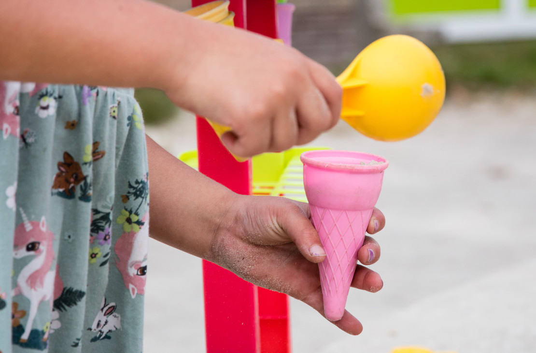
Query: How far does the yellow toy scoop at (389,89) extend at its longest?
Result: approx. 14.0 cm
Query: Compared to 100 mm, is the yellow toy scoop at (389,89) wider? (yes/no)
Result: no
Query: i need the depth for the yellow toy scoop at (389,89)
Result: approx. 53.2 cm
